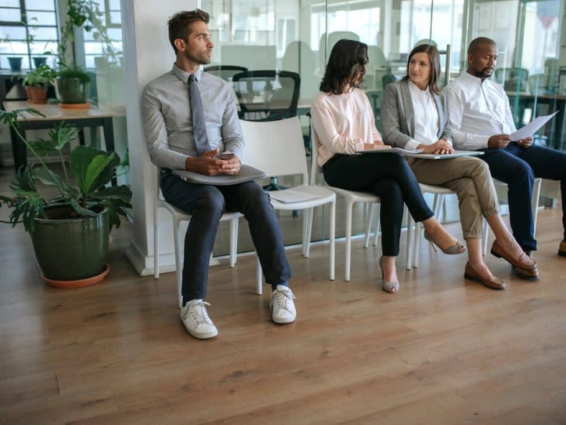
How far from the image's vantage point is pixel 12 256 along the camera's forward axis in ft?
11.7

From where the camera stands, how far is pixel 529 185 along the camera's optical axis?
3262 millimetres

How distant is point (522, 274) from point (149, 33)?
2272 millimetres

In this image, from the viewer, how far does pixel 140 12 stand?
298cm

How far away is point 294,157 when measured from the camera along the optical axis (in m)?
3.29

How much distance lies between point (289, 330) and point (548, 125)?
3.07 m

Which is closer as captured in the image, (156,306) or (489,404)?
(489,404)

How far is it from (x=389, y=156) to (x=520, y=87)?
189 centimetres

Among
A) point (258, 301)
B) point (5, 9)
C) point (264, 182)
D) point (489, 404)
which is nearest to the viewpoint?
point (489, 404)

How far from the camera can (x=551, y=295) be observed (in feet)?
9.70

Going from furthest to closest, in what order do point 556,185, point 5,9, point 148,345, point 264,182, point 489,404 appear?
point 5,9 > point 556,185 > point 264,182 > point 148,345 > point 489,404

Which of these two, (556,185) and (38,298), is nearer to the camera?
(38,298)

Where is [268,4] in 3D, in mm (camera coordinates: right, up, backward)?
(-83, 1161, -3404)

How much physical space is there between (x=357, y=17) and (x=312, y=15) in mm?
333

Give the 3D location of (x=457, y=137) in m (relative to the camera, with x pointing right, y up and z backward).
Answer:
(1.01, 0.44, -3.51)

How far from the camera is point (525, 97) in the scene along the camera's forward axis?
4342 millimetres

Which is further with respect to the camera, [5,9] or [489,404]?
[5,9]

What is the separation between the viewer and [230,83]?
3.44m

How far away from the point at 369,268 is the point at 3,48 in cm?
530

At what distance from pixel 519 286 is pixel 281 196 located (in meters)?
1.29

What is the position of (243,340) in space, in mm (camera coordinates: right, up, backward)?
(-162, -521, -2477)

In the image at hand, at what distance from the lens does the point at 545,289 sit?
304 cm

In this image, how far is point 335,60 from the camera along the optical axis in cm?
313
